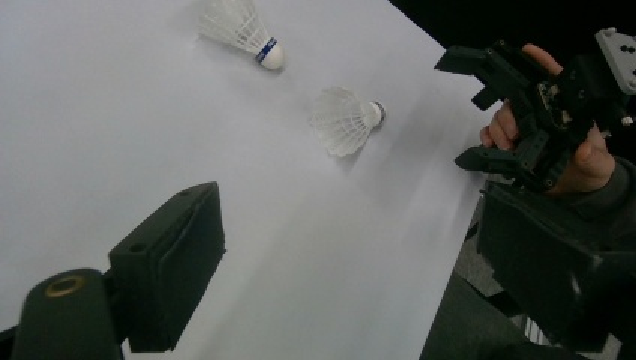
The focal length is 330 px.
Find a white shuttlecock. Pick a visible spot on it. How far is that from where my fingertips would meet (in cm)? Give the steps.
Where the fingertips would meet: pixel (346, 201), depth ≈ 11.4 cm
White shuttlecock: pixel (345, 116), depth ≈ 33.1 cm
Forward = object depth − fingertip depth = 33.1 − 11.4 = 21.7 cm
Right of the fingertips ≈ 1.8 cm
Down from the fingertips ≈ -7.2 cm
Straight-line distance = √(forward² + right² + down²) = √(21.7² + 1.8² + (-7.2)²) = 22.9 cm
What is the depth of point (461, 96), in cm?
42.9
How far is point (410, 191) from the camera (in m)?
0.33
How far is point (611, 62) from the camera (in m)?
0.23
